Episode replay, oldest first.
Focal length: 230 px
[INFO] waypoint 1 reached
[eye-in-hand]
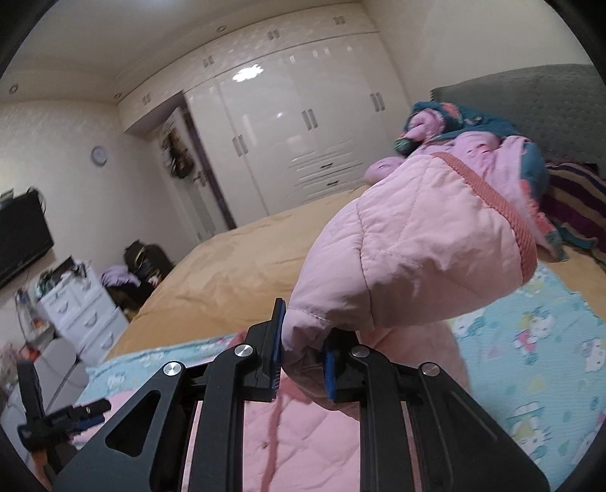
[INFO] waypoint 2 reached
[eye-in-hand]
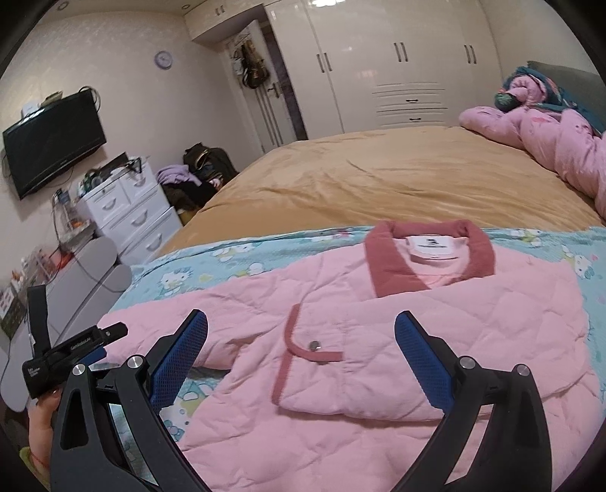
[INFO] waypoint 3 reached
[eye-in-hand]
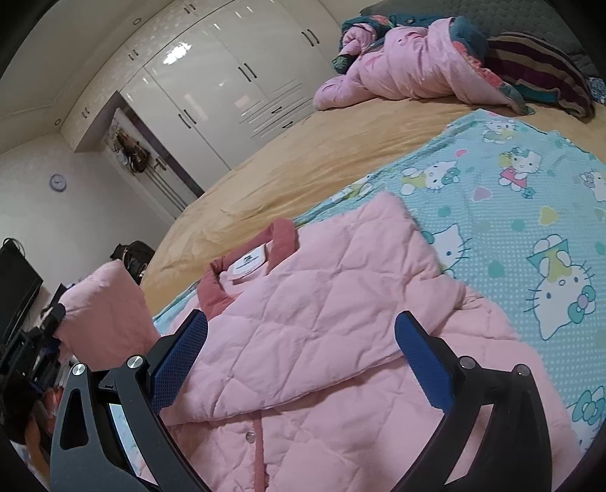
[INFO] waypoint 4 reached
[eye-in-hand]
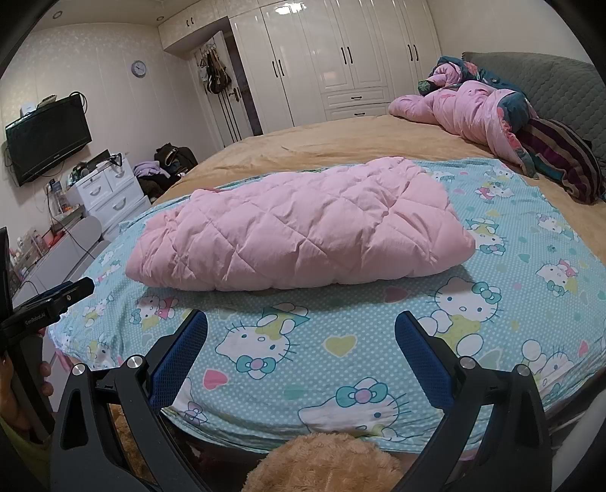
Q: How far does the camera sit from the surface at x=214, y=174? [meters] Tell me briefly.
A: About 1.00 meters.
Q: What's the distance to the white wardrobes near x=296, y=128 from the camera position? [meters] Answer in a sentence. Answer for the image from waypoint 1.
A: I'd estimate 2.21 meters.
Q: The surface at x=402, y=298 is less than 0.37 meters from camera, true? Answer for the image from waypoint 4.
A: Yes.
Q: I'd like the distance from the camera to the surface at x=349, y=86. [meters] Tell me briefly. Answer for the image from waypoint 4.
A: 2.12 meters.
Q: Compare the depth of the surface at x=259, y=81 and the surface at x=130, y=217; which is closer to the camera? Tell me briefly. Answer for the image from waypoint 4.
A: Closer: the surface at x=130, y=217
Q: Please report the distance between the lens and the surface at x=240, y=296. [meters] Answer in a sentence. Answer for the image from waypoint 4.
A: Its depth is about 0.34 meters.
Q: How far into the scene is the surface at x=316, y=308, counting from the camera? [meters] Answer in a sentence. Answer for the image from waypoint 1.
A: It's 0.09 meters away.
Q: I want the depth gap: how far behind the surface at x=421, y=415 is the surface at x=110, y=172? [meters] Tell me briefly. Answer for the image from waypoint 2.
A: About 0.87 meters further away.
